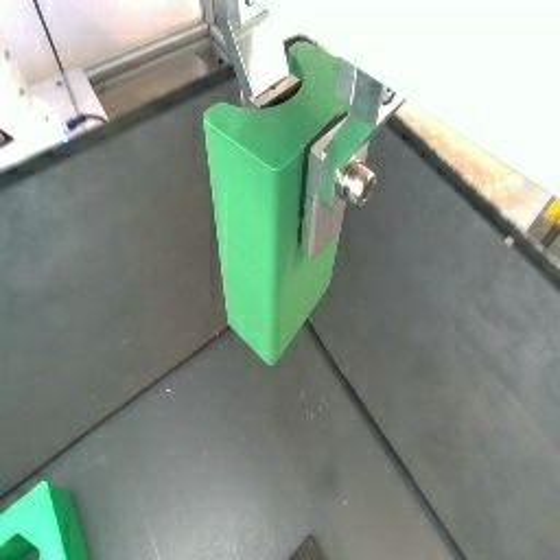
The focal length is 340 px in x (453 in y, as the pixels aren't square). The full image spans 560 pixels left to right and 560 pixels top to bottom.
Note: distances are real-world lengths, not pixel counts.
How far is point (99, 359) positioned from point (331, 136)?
35.5 cm

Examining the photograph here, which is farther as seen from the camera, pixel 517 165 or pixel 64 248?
pixel 64 248

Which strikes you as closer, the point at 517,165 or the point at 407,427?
the point at 517,165

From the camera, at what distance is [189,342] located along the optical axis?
0.43 metres

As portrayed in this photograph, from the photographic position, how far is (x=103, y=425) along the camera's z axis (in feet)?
1.30

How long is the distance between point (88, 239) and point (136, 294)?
6.7 centimetres

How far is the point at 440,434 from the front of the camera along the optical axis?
353 mm

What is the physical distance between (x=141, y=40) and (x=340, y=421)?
32.45 inches

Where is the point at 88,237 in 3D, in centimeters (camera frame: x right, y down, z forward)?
(-19.8, -3.6, 36.5)

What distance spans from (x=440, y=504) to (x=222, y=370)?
0.868 ft

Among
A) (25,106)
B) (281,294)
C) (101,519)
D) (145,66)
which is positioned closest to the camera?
(281,294)

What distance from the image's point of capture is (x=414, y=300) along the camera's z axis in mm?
375

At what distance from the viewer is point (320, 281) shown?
20.1 centimetres

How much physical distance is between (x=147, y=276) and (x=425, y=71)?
37.3 cm

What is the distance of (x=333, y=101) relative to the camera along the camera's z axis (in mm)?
140

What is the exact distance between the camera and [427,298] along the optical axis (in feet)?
1.21

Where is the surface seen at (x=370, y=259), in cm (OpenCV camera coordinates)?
(11.5, -2.1, 40.6)

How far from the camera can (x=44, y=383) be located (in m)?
0.36

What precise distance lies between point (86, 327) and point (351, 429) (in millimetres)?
311

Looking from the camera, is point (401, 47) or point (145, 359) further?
point (145, 359)

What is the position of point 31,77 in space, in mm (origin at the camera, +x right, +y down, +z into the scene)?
(-531, -338, 746)

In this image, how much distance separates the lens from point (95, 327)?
37.7 cm

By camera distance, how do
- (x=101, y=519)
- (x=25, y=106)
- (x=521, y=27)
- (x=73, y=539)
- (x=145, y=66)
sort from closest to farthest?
1. (x=521, y=27)
2. (x=73, y=539)
3. (x=101, y=519)
4. (x=25, y=106)
5. (x=145, y=66)
